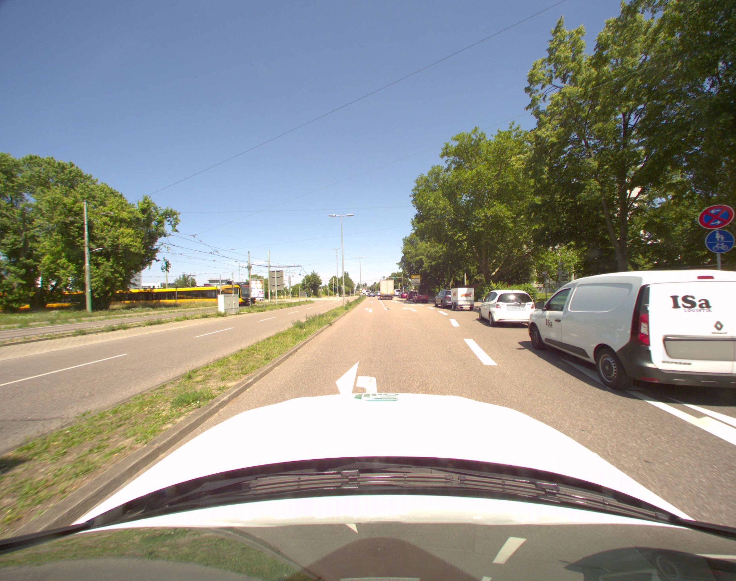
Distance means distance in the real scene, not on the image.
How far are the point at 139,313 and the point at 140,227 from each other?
46.4ft

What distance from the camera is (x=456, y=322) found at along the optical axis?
12.8m

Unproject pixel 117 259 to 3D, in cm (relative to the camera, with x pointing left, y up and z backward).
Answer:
(2665, 307, -2870)

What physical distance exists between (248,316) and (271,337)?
1465 cm

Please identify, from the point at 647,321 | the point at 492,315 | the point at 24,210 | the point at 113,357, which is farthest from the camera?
the point at 24,210

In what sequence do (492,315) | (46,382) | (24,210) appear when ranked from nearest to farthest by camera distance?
1. (46,382)
2. (492,315)
3. (24,210)

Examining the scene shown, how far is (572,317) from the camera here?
5.21m

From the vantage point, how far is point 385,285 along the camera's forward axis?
51199mm

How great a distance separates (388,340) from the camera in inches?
335

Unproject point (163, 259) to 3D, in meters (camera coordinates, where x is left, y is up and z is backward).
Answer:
(27.91, 3.83, -36.67)

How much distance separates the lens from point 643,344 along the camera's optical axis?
366 centimetres

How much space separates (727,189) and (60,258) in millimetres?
47239

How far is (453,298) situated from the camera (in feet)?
69.9

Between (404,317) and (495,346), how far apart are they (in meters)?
8.50

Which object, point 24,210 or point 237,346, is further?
point 24,210

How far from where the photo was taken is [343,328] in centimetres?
1163

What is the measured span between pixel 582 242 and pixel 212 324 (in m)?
22.9

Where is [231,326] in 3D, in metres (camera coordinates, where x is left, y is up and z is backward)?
(7.43, -1.97, -14.46)

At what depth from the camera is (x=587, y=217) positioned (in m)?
19.4

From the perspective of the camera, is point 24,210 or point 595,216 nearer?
point 595,216

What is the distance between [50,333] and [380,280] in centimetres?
4185

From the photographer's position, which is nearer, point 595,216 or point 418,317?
point 418,317

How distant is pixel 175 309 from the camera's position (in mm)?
33218
